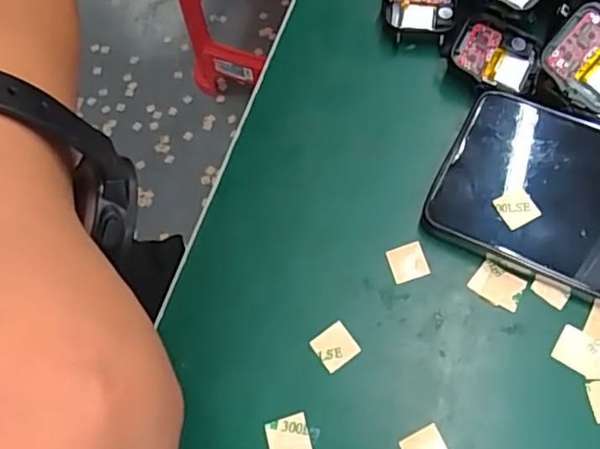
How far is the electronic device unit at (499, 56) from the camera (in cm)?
28.4
